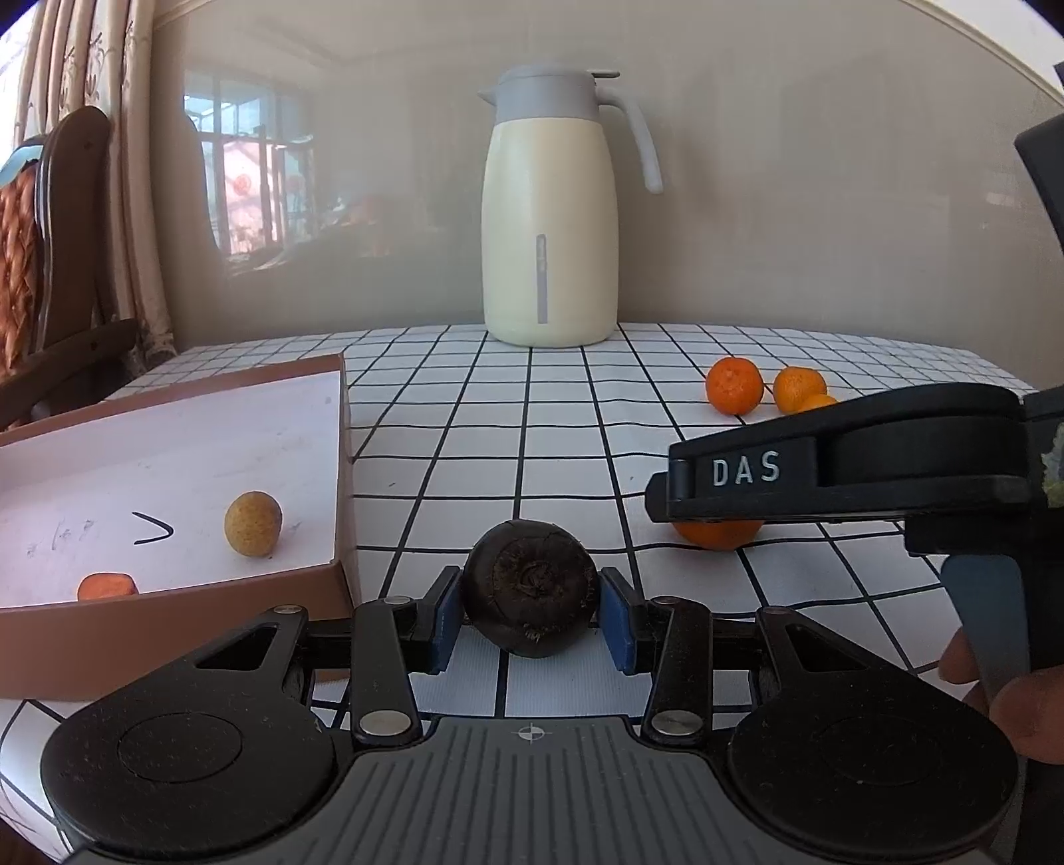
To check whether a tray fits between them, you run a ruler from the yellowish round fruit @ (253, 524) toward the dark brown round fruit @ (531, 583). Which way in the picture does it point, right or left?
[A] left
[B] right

B

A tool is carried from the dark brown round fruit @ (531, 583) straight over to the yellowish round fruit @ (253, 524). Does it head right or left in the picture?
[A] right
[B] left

B

